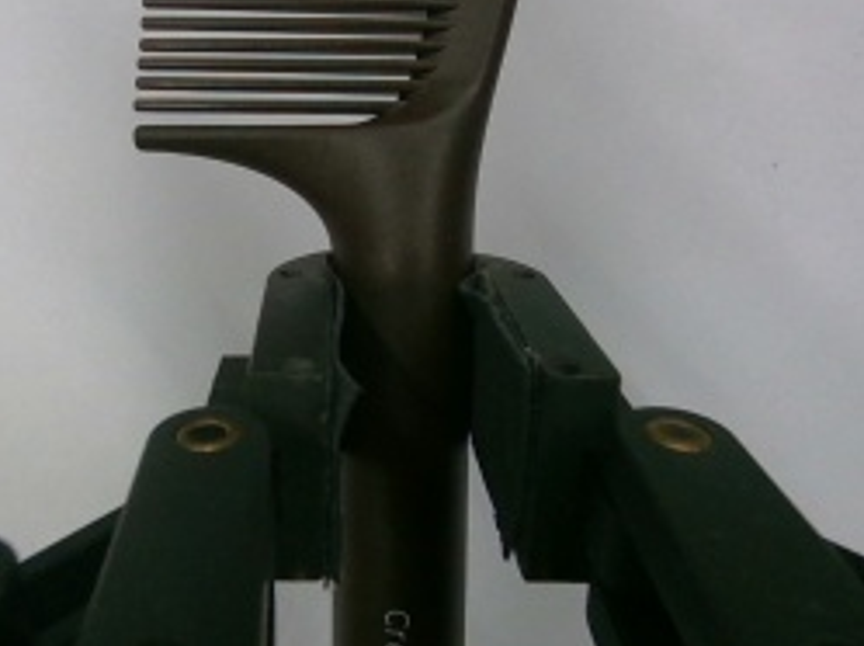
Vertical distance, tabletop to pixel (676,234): 0 mm
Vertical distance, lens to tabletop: 165 mm
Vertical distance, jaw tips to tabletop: 55 mm
